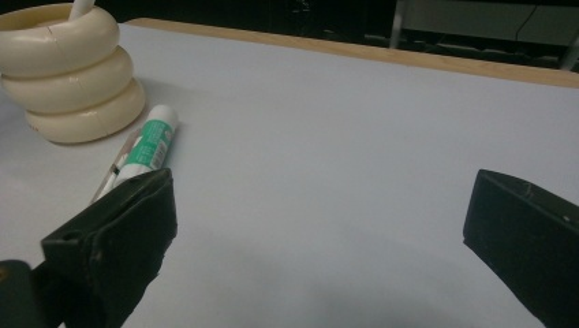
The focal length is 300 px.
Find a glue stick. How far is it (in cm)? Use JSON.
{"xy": [145, 159], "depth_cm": 21.9}
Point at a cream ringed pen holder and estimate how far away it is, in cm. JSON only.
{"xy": [68, 81], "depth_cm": 23.5}
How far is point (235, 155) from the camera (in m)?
0.252
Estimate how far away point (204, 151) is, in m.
0.258
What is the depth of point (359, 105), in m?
0.300
